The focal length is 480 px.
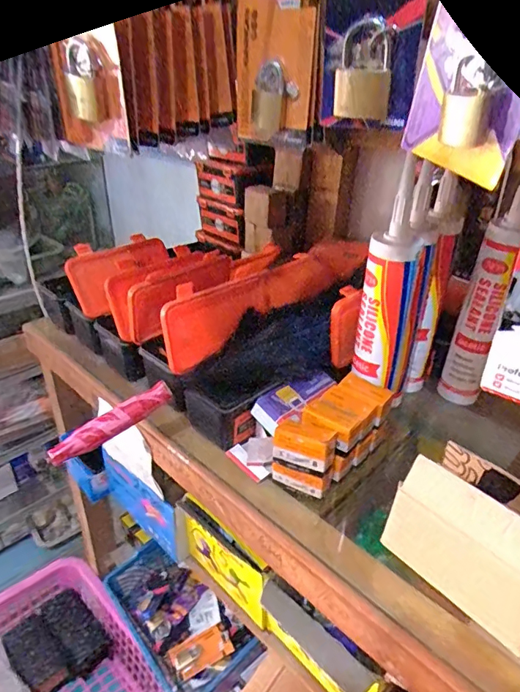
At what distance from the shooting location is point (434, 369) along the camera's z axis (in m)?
0.60

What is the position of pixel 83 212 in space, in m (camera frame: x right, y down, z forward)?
(-0.531, -0.403, 1.434)

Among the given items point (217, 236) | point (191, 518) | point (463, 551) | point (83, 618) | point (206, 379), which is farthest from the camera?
point (83, 618)

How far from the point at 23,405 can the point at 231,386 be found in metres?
0.99

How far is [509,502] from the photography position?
36.3 cm

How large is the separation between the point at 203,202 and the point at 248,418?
1.771 feet

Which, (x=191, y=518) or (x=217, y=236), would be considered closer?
(x=191, y=518)

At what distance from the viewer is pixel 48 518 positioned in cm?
149.6

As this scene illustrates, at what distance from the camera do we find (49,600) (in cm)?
98.5

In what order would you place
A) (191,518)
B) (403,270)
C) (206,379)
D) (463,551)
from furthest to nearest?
1. (191,518)
2. (206,379)
3. (403,270)
4. (463,551)

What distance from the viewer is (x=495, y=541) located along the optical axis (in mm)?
327

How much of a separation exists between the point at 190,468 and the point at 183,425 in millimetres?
63

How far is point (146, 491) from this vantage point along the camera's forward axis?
68.0 cm

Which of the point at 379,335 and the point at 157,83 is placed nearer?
the point at 157,83

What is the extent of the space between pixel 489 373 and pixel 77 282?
1.922 feet

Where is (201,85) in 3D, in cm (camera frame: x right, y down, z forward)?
(-4.8, -21.4, 39.1)

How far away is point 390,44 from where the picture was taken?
28.2cm

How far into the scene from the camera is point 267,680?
63.4 cm

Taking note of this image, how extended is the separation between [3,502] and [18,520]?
8.4cm

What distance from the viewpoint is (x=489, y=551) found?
33.0 cm

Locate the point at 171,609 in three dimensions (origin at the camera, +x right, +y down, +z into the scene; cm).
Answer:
(-16.0, 47.3, 85.3)

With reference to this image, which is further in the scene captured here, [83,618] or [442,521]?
[83,618]

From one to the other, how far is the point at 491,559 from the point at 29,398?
1.23 m
